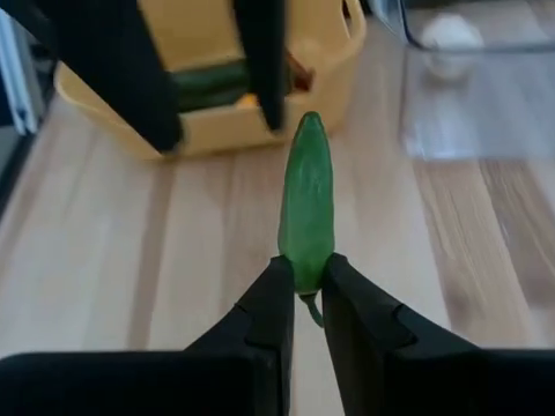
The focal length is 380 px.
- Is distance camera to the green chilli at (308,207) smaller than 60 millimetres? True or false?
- false
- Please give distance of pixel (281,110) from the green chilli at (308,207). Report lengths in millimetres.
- 28 millimetres
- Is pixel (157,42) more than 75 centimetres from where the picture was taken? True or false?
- false
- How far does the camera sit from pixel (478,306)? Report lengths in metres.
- 0.212 metres
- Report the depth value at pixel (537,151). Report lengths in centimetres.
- 26.0 centimetres
